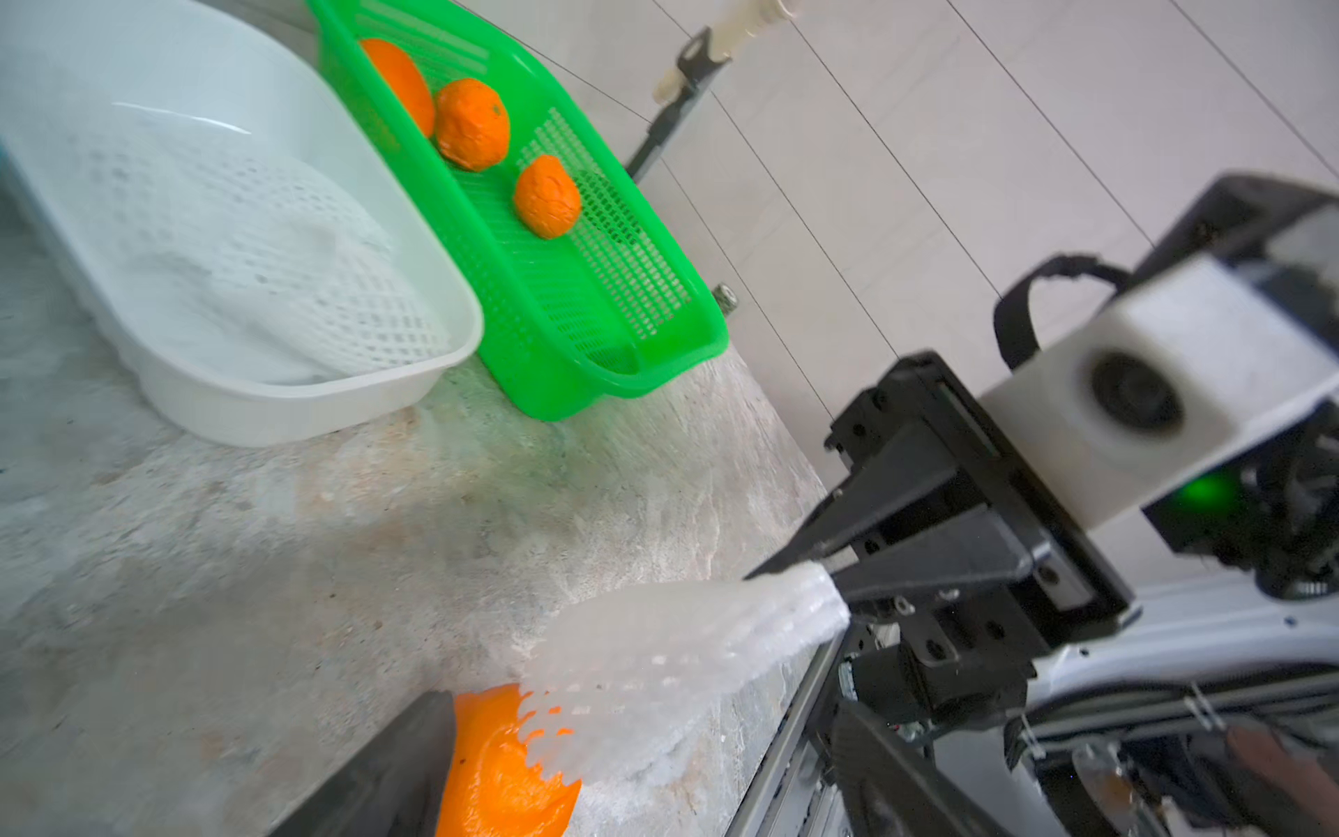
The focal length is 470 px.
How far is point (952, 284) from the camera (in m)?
0.627
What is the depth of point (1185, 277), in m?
0.103
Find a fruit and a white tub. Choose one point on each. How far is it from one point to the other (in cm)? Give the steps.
Fruit: at (546, 199), depth ≈ 44.9 cm
White tub: at (178, 59), depth ≈ 27.5 cm
Gap in the image plane ≈ 17.7 cm
Depth gap = 44.9 - 27.5 = 17.4 cm
Distance = sqrt(gap in the image plane^2 + depth gap^2) = sqrt(17.7^2 + 17.4^2) = 24.8 cm
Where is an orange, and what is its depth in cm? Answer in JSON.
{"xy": [471, 132], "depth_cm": 41.9}
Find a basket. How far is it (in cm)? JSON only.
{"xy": [602, 315], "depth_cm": 49.6}
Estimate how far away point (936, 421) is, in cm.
16.3
